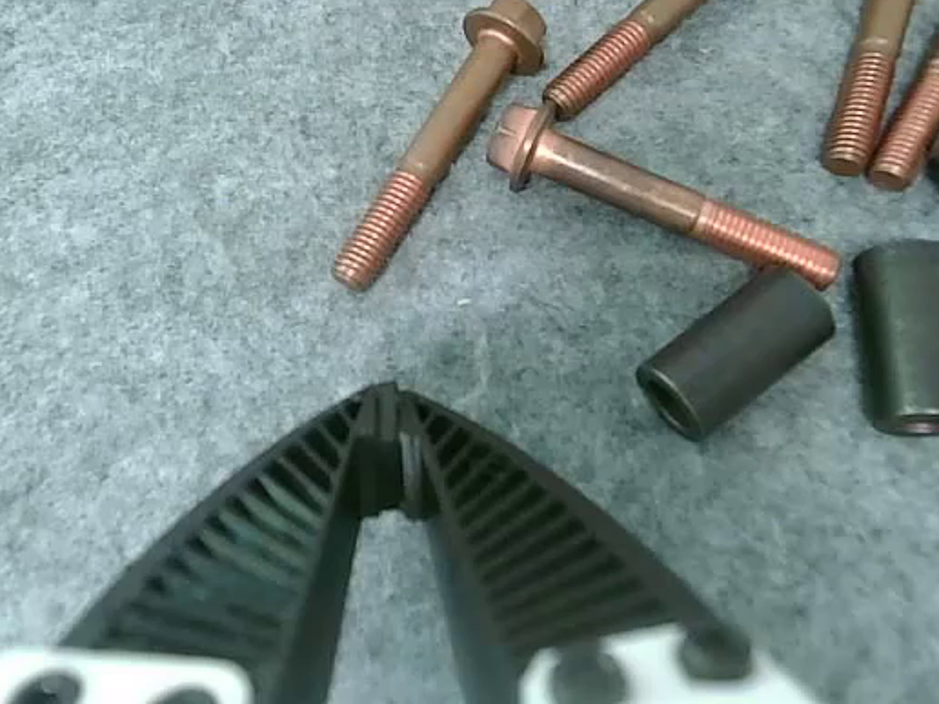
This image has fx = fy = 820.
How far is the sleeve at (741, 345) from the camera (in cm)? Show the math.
Actual size ≈ 3.7 cm
Opposite edges: (659, 413), (812, 288)
Size in pixels = √((812 − 659)² + (413 − 288)²) = 198 px
Distance = focal length × actual size / size in pixels = 820 × 3.7 / 198 = 15.3 cm
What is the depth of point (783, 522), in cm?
15.3
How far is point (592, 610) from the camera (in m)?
0.08
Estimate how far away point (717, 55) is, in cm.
19.4
